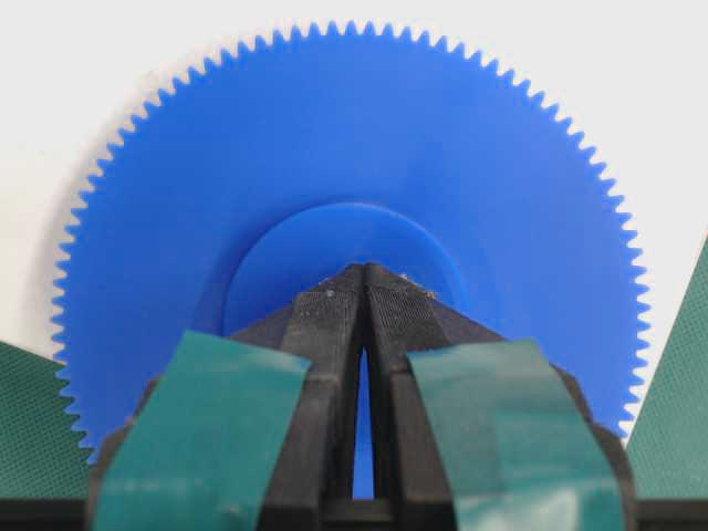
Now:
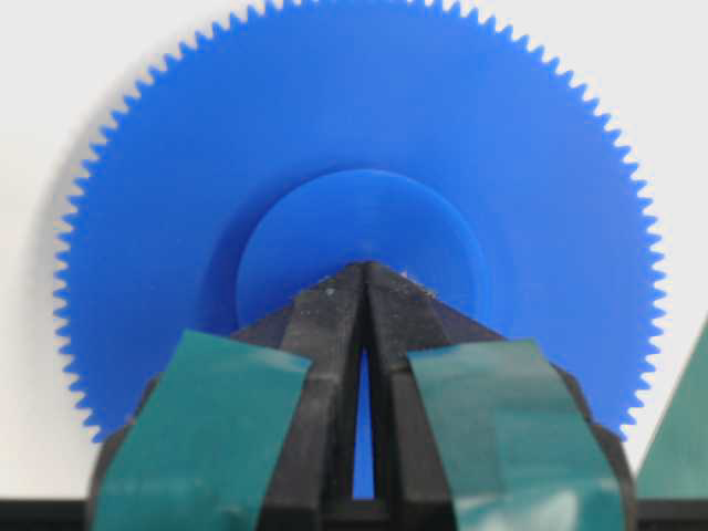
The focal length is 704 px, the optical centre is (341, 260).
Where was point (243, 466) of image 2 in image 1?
on the gripper
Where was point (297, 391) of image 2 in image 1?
on the gripper
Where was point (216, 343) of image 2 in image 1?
on the gripper
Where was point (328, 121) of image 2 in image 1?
out of view
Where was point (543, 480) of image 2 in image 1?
on the gripper
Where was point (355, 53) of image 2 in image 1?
out of view
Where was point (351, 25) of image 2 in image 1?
out of view
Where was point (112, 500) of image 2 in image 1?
on the gripper
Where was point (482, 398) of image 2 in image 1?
on the gripper
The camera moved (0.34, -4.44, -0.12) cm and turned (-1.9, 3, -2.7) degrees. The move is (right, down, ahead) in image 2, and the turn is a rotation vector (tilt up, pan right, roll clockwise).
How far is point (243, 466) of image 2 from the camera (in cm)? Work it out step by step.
Same point in image 1: it moves with the camera, so can't triangulate
Estimated depth ≈ 6.5 cm
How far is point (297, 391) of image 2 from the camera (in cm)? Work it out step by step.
Same point in image 1: it moves with the camera, so can't triangulate
Estimated depth ≈ 7.8 cm
